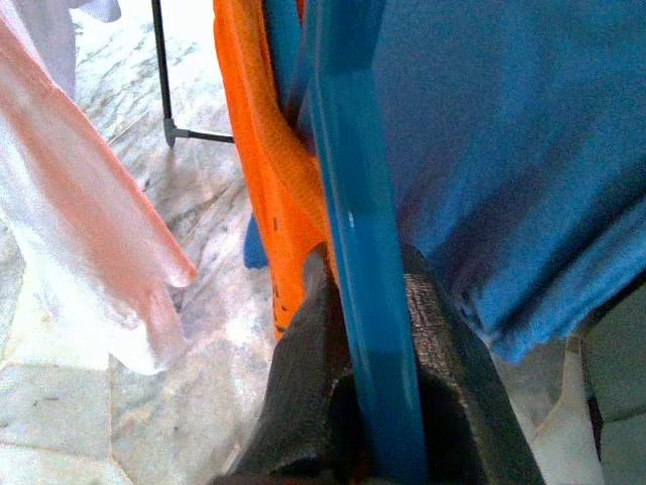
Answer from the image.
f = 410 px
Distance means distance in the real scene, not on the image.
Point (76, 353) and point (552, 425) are 842 millimetres apart.
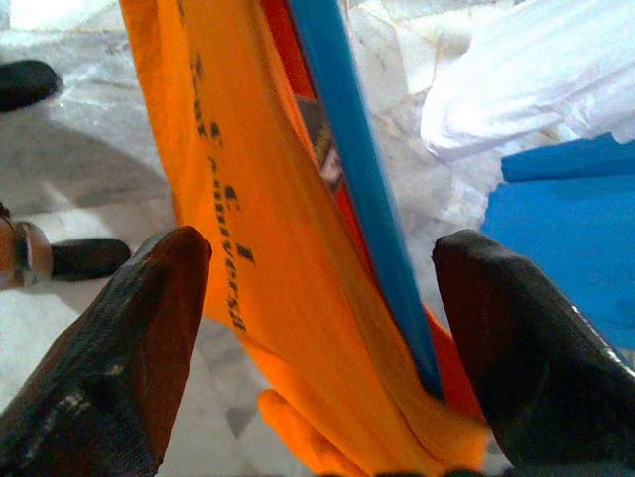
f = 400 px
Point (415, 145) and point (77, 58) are 660 millimetres apart.
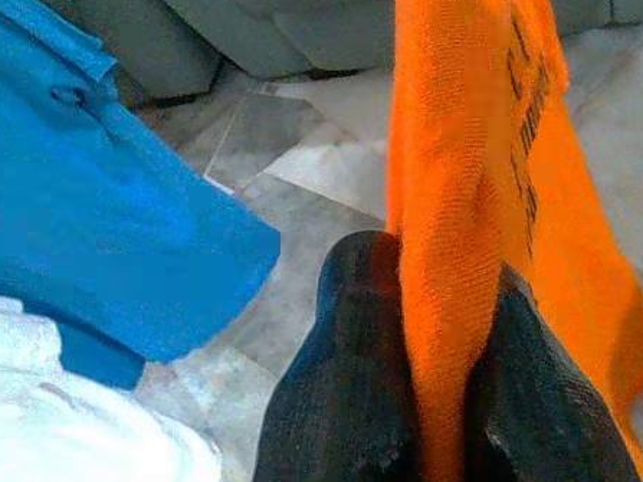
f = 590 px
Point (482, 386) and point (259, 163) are 1100 millimetres apart.
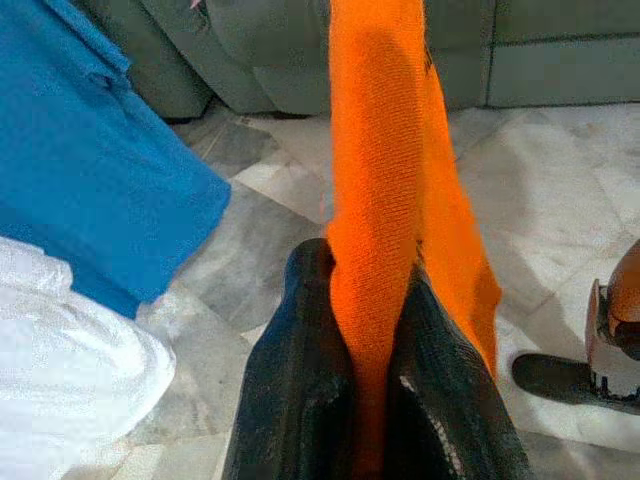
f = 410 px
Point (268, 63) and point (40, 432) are 830 millimetres apart.
